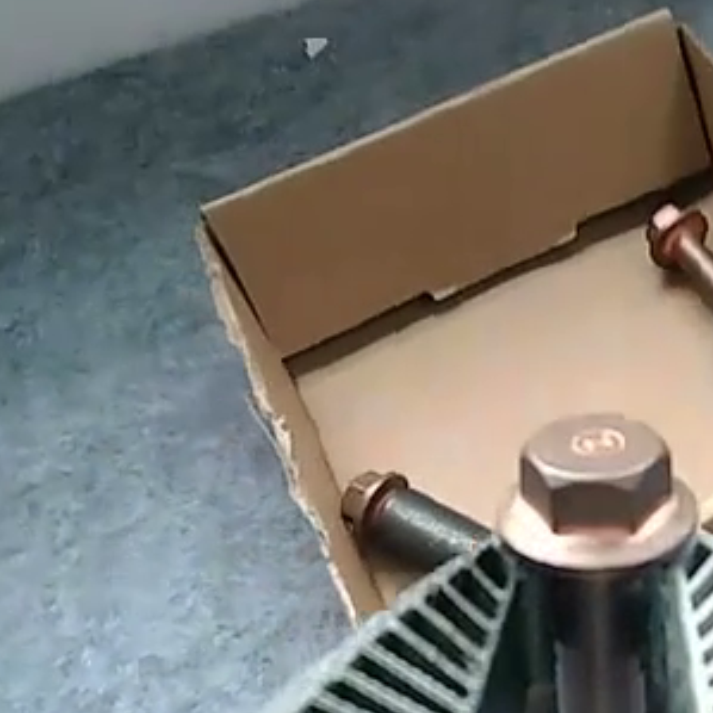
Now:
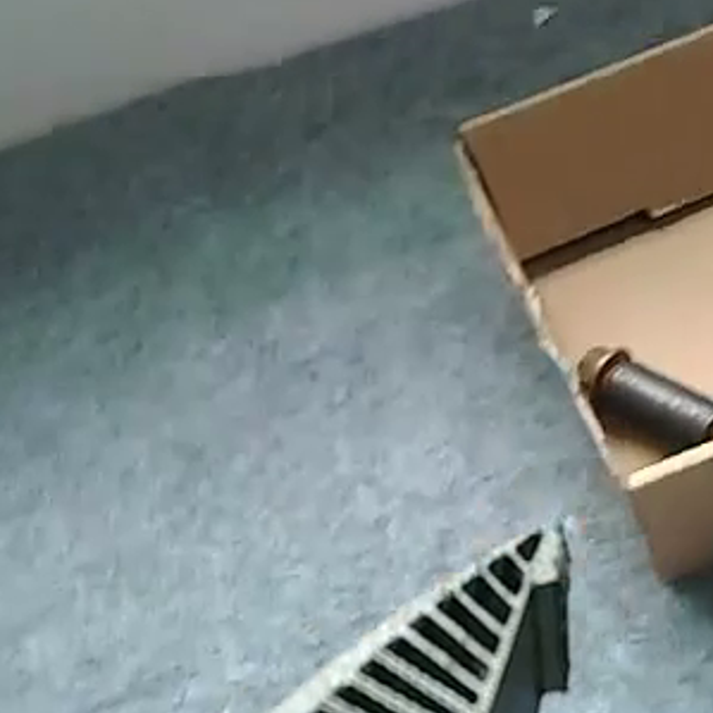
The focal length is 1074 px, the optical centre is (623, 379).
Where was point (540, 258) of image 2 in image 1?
[306, 354]
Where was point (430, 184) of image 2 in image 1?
[183, 258]
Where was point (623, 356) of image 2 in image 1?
[397, 482]
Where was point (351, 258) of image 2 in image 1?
[83, 354]
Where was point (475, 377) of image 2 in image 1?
[229, 503]
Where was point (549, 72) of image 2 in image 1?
[316, 118]
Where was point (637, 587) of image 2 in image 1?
out of view
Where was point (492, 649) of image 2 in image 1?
on the gripper
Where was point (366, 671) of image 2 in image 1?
on the gripper
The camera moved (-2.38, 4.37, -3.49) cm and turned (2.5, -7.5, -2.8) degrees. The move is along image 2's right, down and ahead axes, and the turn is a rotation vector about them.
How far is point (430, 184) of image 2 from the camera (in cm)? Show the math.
In image 1: (183, 258)
Lens distortion: small
Without the rotation = (183, 258) rotated by (-2.5, 7.5, 2.8) degrees = (346, 292)
Parallax in y = 292 - 184 = 108 px
Pixels from centre = 292 - 379 = -87 px
Depth = (focal length * move down - pixels from centre * move ahead) / parallax = (1074 * 4.37 - (-87) * (-3.49)) / 108 = (4693.38 - 303.63) / 108 = 4389.75 / 108 = 40.6 cm
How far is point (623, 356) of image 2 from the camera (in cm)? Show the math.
In image 1: (397, 482)
Lens distortion: small
Without the rotation = (397, 482) rotated by (-2.5, 7.5, 2.8) degrees = (534, 520)
Parallax in y = 520 - 356 = 164 px
Pixels from centre = 520 - 379 = 141 px
Depth = (focal length * move down - pixels from centre * move ahead) / parallax = (1074 * 4.37 - 141 * (-3.49)) / 164 = (4693.38 - (-492.09)) / 164 = 5185.47 / 164 = 31.6 cm
